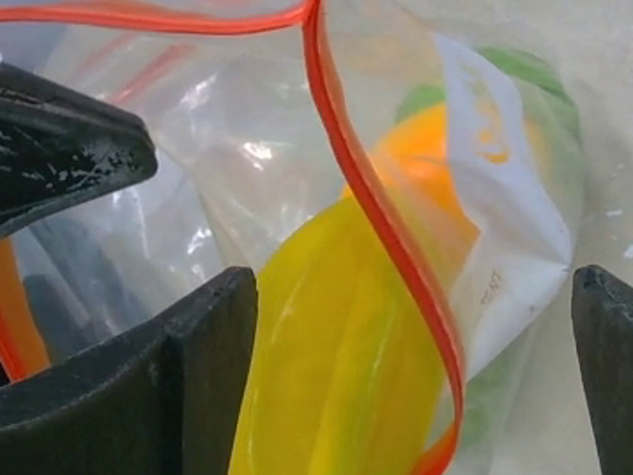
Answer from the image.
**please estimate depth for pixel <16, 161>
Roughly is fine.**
0.16 m.

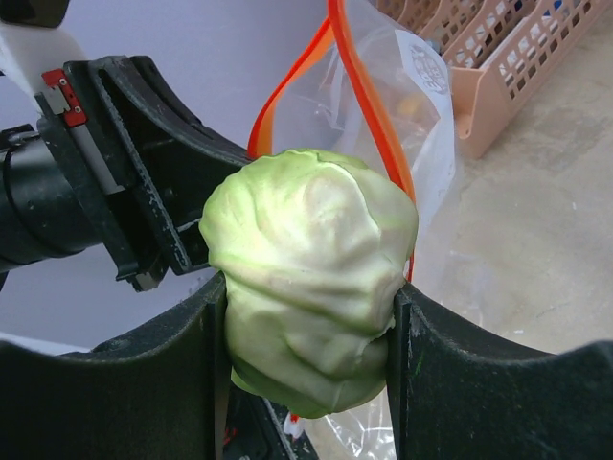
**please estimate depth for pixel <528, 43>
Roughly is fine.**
0.44 m.

